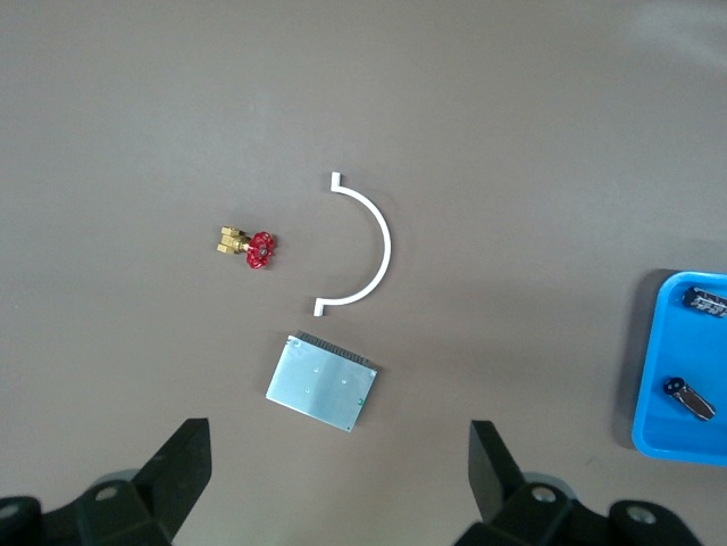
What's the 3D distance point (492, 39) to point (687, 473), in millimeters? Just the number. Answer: 675
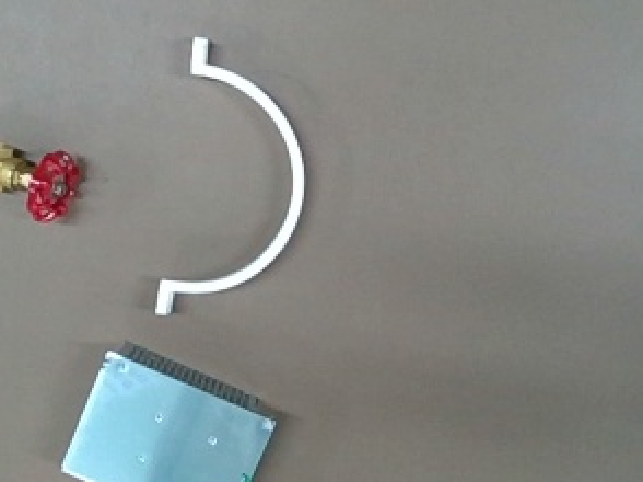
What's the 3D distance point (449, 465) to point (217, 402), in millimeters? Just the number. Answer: 185
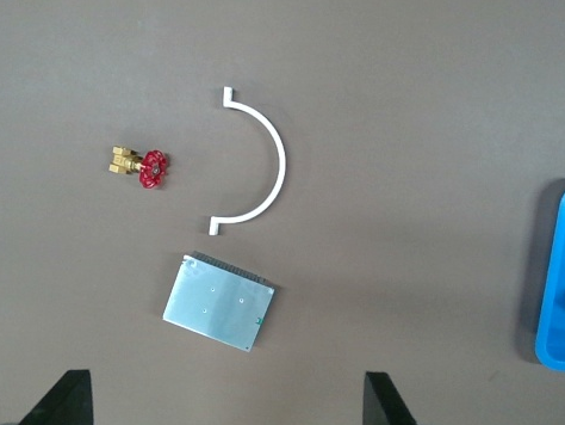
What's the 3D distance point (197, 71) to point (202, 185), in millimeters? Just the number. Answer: 154
